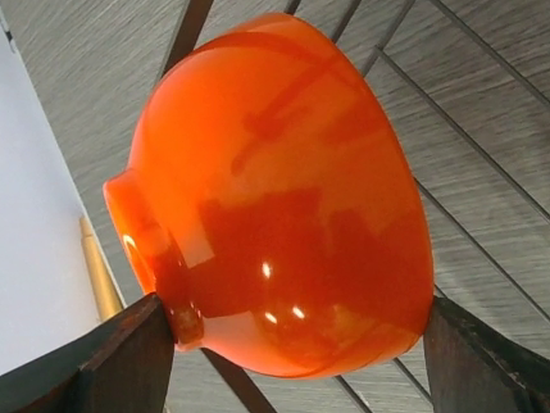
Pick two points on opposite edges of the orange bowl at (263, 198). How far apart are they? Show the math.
Actual size ≈ 8.5 cm
Edge pixels: (199, 47), (335, 373)
Size in pixels = sqrt((335 - 199)^2 + (373 - 47)^2) = 353 px
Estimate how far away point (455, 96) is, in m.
0.238
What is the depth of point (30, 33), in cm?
44.3
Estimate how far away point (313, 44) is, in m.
0.125
